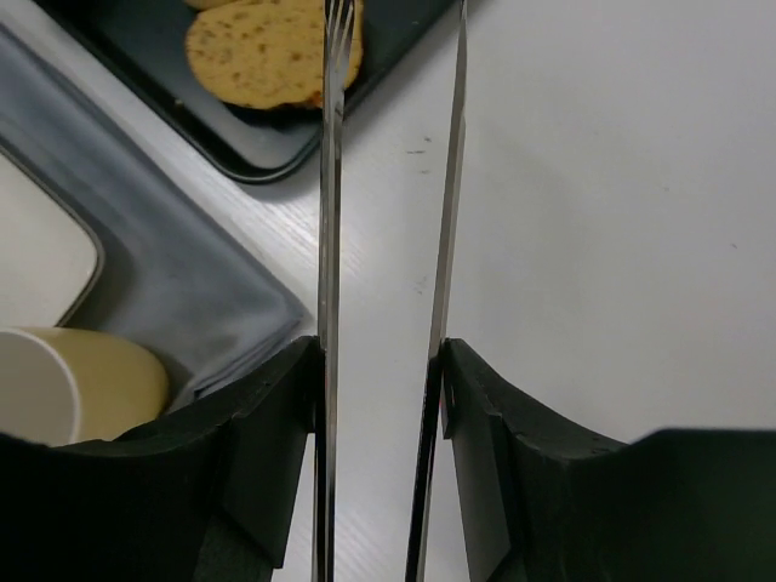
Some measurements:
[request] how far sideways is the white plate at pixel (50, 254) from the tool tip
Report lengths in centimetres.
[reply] left 21.0
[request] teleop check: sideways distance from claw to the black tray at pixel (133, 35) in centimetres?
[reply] left 17.9
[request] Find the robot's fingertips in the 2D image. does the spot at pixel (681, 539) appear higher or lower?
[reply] lower
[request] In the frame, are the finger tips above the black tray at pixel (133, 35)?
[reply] no
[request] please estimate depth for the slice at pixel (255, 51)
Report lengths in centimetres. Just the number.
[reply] 29.7
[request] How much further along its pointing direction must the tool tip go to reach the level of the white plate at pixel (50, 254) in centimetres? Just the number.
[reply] 12.0
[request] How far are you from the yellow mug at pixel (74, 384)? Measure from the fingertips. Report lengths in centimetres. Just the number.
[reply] 15.2
